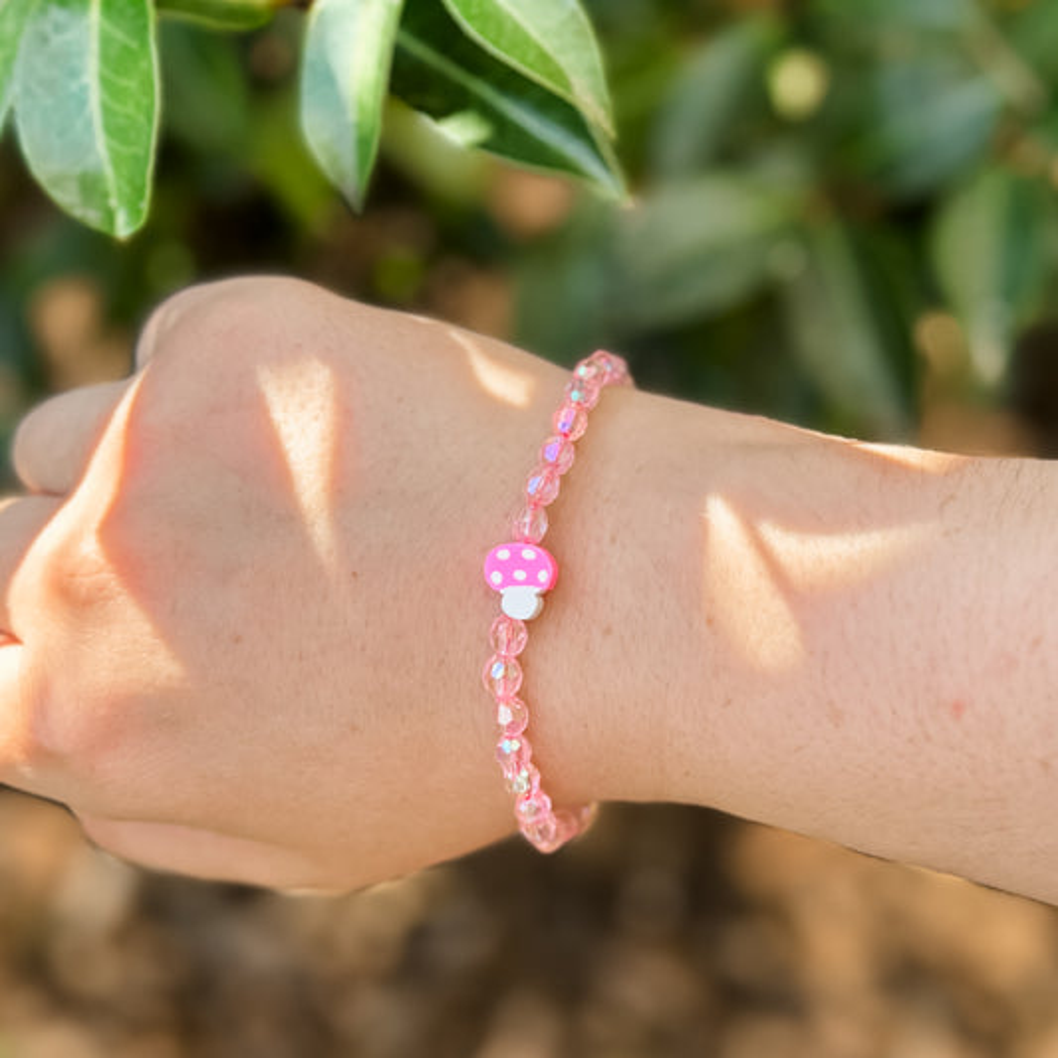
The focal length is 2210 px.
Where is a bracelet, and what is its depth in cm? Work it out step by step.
Location: (527, 602)
Edges: (519, 828), (582, 360)
Size in the image = √((582 − 519)² + (828 − 360)²) = 472 px
True size ≈ 6.3 cm
Depth = focal length × true size / size in the image = 2210 × 6.3 / 472 = 29.5 cm
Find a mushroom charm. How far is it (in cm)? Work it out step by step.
Location: (521, 578)
Edges: (511, 544), (530, 620)
Size in the image = √((530 − 511)² + (620 − 544)²) = 78 px
True size ≈ 1.0 cm
Depth = focal length × true size / size in the image = 2210 × 1.0 / 78 = 28.3 cm
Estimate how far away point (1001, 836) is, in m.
0.29
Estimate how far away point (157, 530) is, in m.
0.30
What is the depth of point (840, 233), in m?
0.42
